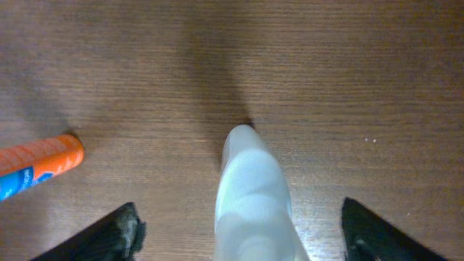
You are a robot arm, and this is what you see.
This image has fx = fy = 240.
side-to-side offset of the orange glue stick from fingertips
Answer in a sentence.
I need to move sideways to line up with the orange glue stick, and the move is 5 in left.
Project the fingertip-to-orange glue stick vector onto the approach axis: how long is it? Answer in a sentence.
Depth-wise, along the approach, the orange glue stick lies in front of the fingers by 2 in.
